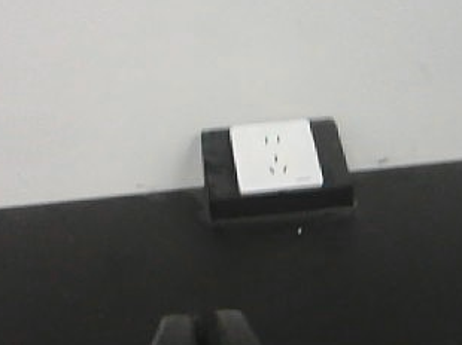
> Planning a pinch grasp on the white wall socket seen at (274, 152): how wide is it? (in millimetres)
About 87 millimeters.
